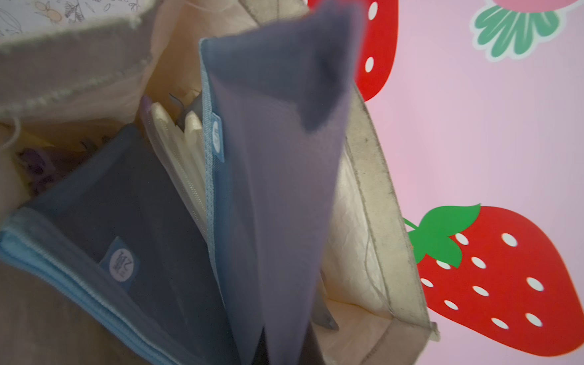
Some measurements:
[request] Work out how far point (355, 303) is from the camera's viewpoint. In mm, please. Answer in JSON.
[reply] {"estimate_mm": 231}
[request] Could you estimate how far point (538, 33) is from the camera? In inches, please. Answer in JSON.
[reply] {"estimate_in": 7.4}
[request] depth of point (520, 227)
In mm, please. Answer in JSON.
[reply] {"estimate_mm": 237}
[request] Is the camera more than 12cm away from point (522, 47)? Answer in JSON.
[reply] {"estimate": true}
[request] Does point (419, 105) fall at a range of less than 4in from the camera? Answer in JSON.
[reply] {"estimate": false}
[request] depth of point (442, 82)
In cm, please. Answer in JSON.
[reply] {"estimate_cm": 23.4}
